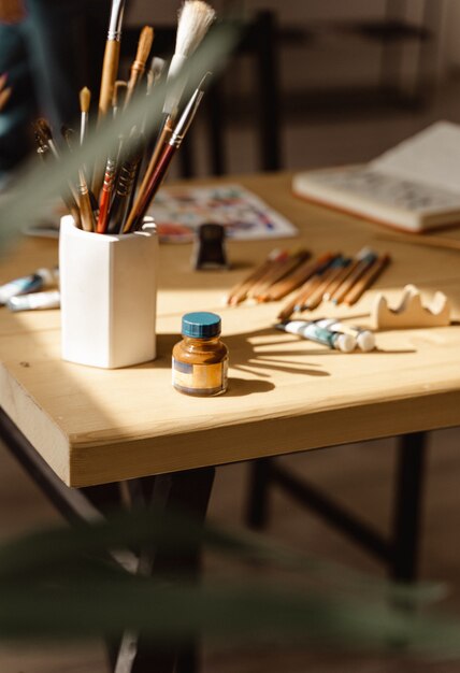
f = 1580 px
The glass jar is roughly 3.9 cm across.
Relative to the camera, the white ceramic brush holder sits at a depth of 115.4 cm.
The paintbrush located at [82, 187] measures 0.6 cm across.
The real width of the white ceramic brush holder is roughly 7.0 cm.
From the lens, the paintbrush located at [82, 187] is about 113.6 cm away.
